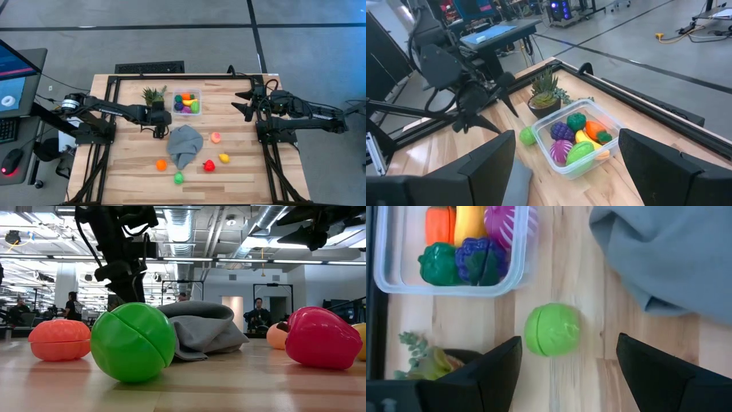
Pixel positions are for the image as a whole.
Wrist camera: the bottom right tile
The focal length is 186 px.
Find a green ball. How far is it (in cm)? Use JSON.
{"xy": [552, 329], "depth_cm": 15.6}
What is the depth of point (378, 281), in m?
0.182
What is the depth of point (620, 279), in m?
0.175
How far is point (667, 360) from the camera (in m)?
0.072
